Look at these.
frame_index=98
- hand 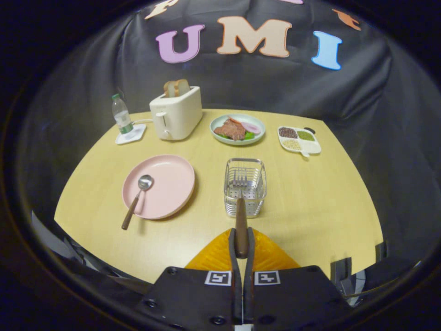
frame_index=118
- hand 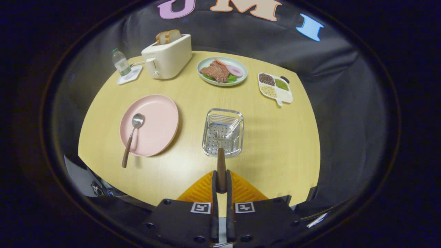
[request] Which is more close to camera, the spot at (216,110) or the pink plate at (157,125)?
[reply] The spot at (216,110).
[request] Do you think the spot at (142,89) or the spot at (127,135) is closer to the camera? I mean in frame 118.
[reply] The spot at (127,135).
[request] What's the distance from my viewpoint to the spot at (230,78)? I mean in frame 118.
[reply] Approximately 37.1 cm.
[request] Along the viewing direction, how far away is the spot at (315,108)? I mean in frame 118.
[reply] Approximately 62.9 cm.
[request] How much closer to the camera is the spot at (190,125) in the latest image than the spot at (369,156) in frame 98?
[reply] 20.1 cm.
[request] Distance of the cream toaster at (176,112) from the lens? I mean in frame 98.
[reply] Approximately 44.1 cm.
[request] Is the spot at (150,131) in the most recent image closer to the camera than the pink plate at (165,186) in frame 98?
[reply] Yes.
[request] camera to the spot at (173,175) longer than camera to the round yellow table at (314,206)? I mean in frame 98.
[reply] Yes.
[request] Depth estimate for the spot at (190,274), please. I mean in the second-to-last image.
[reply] Approximately 6.2 cm.
